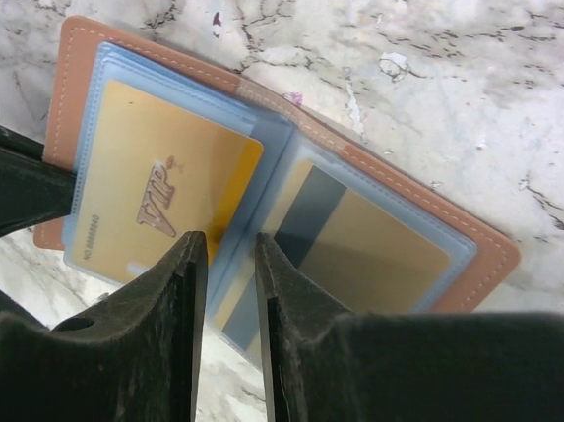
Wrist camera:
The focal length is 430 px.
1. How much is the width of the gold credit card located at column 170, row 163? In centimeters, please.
5.4 centimeters
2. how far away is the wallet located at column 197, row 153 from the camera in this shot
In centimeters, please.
14.1 centimeters
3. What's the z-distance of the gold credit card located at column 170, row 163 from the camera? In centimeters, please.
14.4 centimeters
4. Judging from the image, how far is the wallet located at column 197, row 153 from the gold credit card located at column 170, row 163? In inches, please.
0.4 inches
